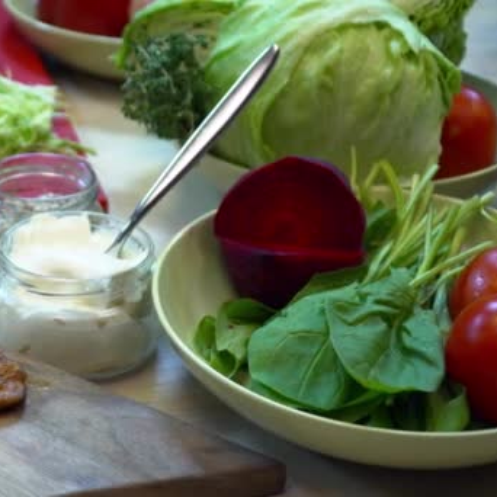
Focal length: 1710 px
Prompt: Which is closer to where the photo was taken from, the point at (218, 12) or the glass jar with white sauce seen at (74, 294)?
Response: The glass jar with white sauce seen at (74, 294).

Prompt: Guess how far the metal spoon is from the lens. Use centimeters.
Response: 95.8 centimetres.

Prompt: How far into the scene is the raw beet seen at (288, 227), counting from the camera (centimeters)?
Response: 94.0 centimetres.

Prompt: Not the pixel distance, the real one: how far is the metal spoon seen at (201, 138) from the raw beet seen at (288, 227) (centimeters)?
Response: 7.1 centimetres.

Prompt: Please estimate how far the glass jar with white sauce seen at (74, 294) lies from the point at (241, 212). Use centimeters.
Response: 10.9 centimetres.

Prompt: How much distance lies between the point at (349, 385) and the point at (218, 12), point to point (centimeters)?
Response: 33.7 centimetres.

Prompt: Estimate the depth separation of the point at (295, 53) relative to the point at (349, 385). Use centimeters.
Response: 17.7 centimetres.

